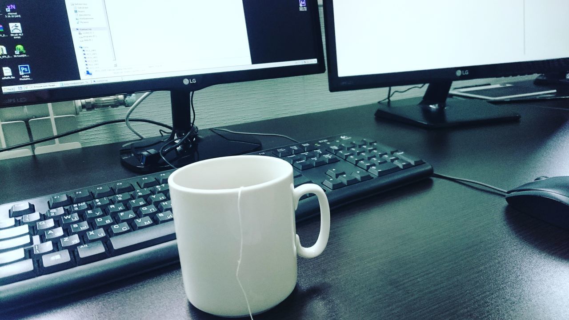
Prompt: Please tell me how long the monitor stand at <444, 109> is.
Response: 24 centimetres

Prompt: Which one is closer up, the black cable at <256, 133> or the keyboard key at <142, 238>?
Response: the keyboard key

